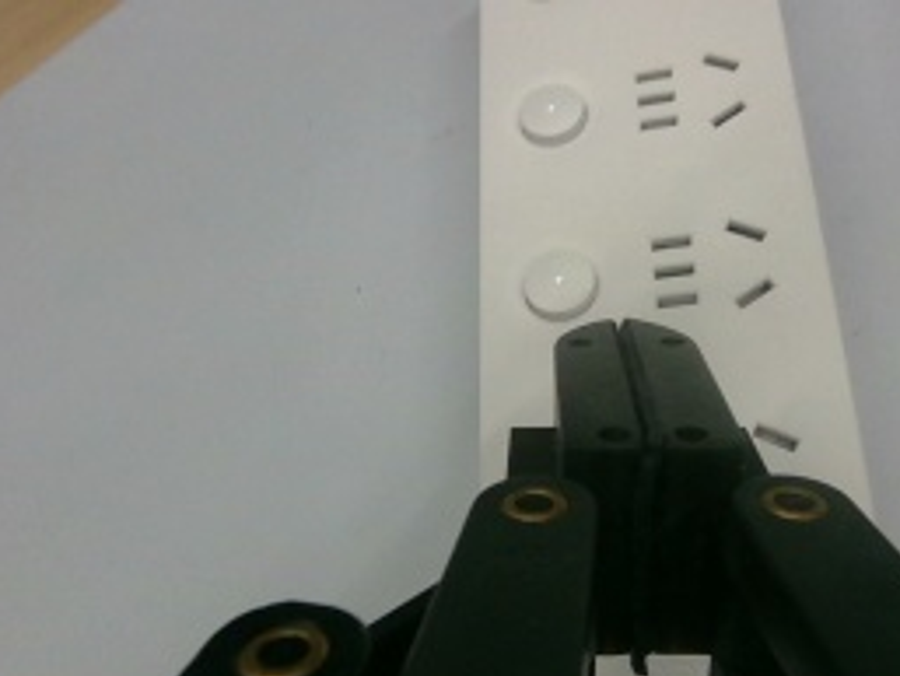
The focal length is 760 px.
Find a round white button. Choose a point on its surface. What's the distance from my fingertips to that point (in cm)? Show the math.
Where the fingertips would meet: pixel (632, 434), depth ≈ 11.2 cm
Round white button: pixel (562, 281), depth ≈ 15.7 cm
Forward = object depth - fingertip depth = 15.7 - 11.2 = 4.5 cm
Right of the fingertips ≈ -1.0 cm
Down from the fingertips ≈ -3.1 cm
Straight-line distance = √(forward² + right² + down²) = √(4.5² + (-1.0)² + (-3.1)²) = 5.6 cm
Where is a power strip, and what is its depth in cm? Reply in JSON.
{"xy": [649, 201], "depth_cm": 16.0}
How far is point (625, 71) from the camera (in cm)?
17.3
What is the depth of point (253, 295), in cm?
21.3
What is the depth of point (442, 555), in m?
0.175
